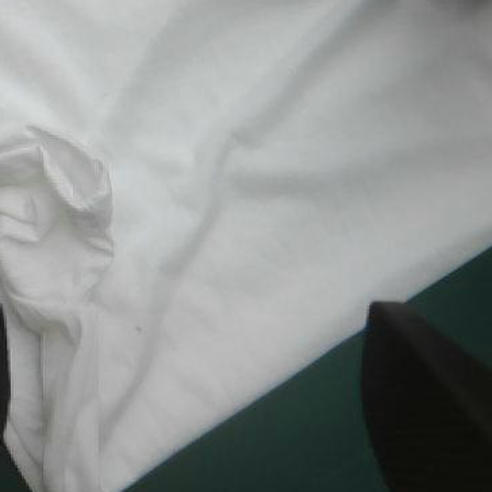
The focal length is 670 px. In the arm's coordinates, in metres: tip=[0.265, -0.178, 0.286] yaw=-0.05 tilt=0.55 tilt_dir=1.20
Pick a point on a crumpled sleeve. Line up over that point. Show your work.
Crumpled sleeve: at (50, 215)
Where the gripper would land: (108, 309)
Gap right in the image ≈ -0.026 m
Gap up in the image ≈ 0.044 m
Image right, in the arm's axes = (cos(yaw), sin(yaw)) = (cos(-0.05), sin(-0.05)) = (0.999, -0.050)
Image up, in the arm's axes = (-sin(yaw), cos(yaw)) = (0.050, 0.999)
Move = gap right * image right + gap up * image up = -0.026 * (0.999, -0.050) + 0.044 * (0.050, 0.999) = (-0.024, 0.045) m
Goal = tip + move = (0.265, -0.178) + (-0.024, 0.045) = (0.241, -0.133) m
Distance to move = sqrt((-0.024)^2 + 0.045^2) = 0.051 m
Lined up already (within 0.02 m)? 0.051 >= 0.02, so no
